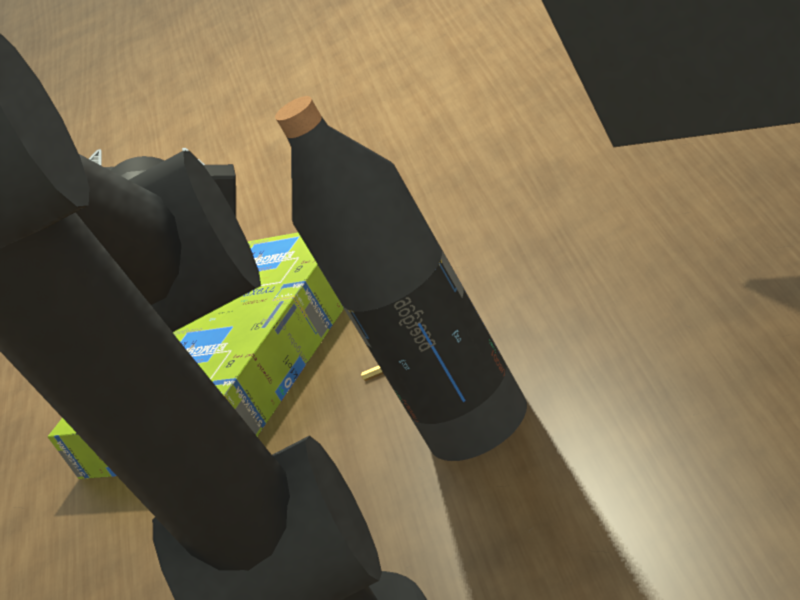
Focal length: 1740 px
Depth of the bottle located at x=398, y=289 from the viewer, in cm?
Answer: Around 129 centimeters.
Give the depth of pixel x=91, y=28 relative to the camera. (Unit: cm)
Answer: Around 292 centimeters.
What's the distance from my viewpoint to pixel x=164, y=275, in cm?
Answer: Around 112 centimeters.
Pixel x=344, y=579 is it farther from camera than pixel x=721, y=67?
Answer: No.
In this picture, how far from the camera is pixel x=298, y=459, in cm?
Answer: Around 113 centimeters.
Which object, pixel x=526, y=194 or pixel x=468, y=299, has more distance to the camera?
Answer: Pixel x=526, y=194.
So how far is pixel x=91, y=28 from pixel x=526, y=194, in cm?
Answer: Around 143 centimeters.
